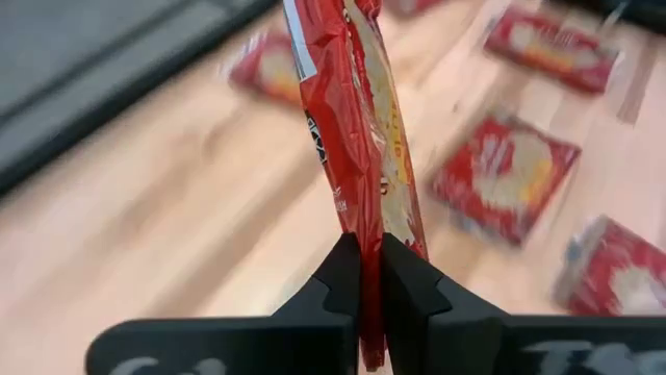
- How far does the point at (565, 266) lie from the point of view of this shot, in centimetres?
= 32.1
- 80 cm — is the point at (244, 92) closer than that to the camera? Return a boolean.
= True
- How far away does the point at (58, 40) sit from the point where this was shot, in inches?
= 63.8
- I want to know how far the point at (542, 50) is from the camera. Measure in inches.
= 19.0
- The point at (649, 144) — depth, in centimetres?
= 41.5
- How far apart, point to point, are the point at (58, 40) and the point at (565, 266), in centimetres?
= 218.8
